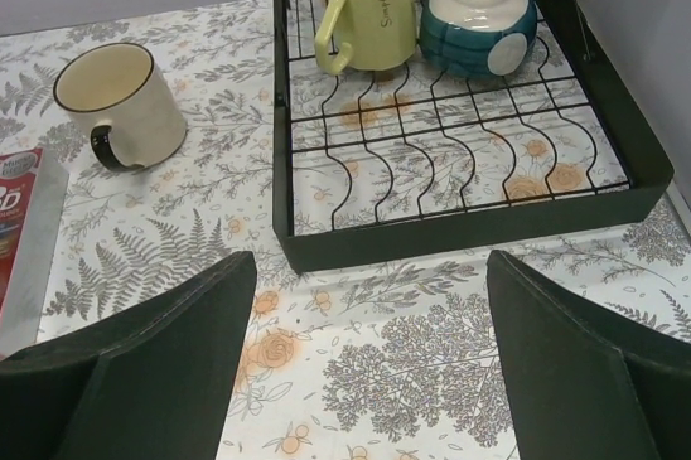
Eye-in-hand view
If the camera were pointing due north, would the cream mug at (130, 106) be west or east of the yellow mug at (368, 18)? west
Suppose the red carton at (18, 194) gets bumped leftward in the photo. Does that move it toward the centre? no
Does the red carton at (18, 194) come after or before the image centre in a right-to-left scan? after
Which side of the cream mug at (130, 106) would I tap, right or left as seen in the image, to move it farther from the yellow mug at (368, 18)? right
